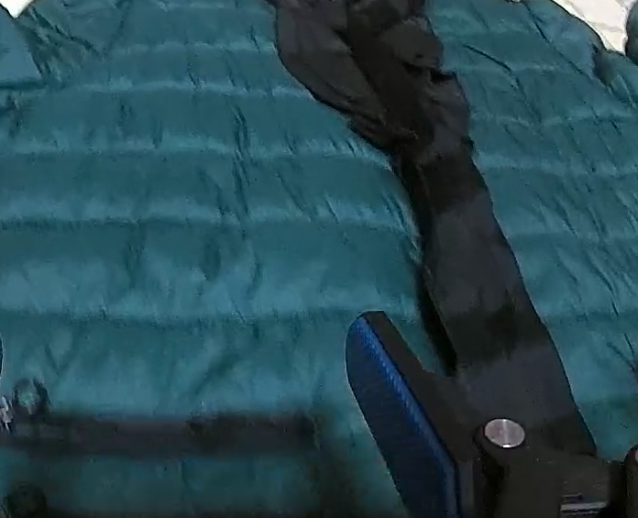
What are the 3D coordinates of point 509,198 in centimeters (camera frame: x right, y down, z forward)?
(9.8, -2.7, 27.5)

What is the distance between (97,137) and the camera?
0.826 ft

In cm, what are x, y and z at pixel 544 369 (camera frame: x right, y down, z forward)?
(9.3, 4.6, 21.2)

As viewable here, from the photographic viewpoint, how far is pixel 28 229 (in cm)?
21.3

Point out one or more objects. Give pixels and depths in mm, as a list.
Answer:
- green jacket [191, 198]: 238 mm

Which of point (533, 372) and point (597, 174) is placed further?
point (597, 174)

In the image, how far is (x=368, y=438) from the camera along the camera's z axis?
0.583ft

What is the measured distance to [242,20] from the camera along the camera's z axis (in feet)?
1.139

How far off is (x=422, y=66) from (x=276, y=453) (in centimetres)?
25.2

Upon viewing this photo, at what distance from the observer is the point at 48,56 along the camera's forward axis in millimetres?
282

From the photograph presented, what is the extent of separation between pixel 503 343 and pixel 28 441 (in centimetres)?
17.8

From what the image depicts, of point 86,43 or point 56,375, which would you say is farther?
point 86,43

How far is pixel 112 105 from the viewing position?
10.61 inches

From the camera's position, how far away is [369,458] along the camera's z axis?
0.567ft

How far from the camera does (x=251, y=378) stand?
0.190m

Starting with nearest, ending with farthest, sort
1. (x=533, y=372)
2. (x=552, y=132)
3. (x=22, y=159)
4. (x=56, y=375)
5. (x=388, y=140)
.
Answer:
(x=56, y=375), (x=533, y=372), (x=22, y=159), (x=388, y=140), (x=552, y=132)

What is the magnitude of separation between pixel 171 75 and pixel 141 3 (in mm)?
97

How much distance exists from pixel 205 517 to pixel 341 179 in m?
0.160
